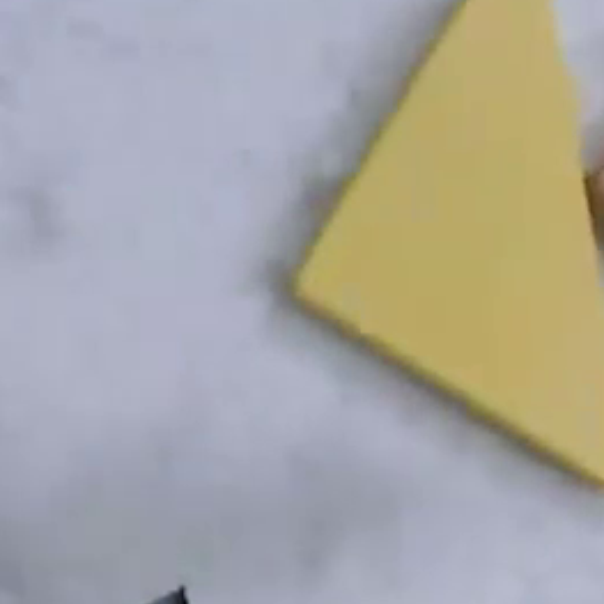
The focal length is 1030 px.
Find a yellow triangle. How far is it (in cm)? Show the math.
Location: (492, 235)
Opposite edges: (304, 250), (587, 199)
Size in the image = sqrt((587 - 304)^2 + (250 - 199)^2) = 288 px
Actual size: about 4.7 cm
Depth = focal length * actual size / size in the image = 1030 * 4.7 / 288 = 16.8 cm
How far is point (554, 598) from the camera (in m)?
0.177
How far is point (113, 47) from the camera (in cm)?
16.6
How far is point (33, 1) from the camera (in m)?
0.165
